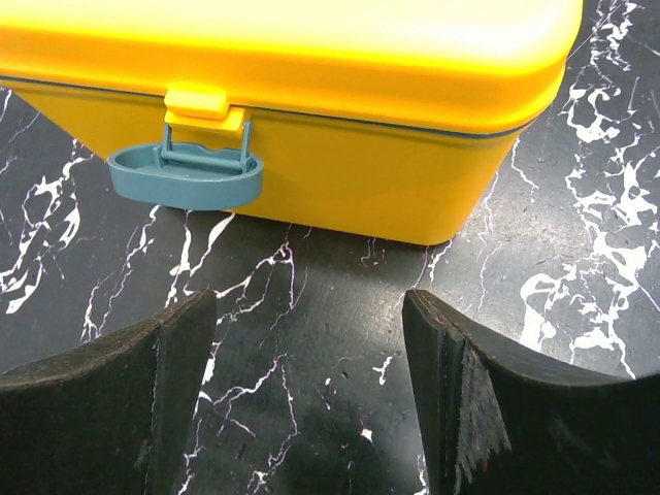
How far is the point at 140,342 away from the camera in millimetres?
90

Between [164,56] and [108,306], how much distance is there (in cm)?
18.5

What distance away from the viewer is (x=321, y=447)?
21.4 cm

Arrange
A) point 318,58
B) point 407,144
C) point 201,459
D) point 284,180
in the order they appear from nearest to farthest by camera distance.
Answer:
point 318,58
point 407,144
point 284,180
point 201,459

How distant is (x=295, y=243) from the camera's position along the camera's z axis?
0.821ft

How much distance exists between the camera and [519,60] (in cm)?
9.7

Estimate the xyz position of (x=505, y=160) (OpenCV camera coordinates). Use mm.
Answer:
(109, -57, 252)

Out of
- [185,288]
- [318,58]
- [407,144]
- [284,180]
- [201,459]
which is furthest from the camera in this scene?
[185,288]

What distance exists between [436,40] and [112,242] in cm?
24.1

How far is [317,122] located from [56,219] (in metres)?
0.234

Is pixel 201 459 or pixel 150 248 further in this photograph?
pixel 150 248

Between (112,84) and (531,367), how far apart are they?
14.7 centimetres

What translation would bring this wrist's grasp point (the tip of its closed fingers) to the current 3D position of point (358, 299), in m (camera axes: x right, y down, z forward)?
(0.024, 0.011, 0.086)

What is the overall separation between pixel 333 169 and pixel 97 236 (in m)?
0.190

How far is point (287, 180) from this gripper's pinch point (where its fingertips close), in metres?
0.059

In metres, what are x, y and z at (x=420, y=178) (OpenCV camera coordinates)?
(0.034, -0.027, 0.153)

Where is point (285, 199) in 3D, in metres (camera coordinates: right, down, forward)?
(-0.023, -0.026, 0.204)

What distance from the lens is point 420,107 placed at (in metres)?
0.114

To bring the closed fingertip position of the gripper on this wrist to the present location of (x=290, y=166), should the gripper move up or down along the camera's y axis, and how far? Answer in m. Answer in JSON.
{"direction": "up", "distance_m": 0.051}

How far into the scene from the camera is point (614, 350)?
21.3 centimetres

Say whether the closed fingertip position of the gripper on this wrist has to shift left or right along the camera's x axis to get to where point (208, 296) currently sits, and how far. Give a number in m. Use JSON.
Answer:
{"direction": "left", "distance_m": 0.033}

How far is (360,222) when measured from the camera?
214mm

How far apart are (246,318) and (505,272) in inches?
5.99

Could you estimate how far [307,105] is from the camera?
122 millimetres

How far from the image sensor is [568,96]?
0.261 m

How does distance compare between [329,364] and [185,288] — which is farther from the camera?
[185,288]

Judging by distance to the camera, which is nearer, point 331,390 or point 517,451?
point 517,451
